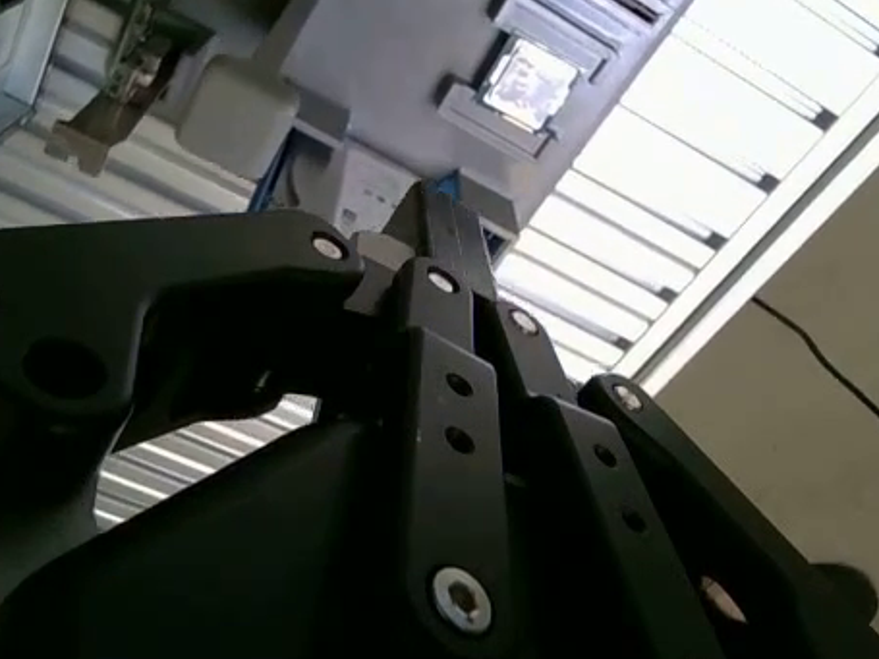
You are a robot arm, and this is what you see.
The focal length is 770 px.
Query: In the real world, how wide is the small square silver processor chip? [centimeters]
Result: 3.5
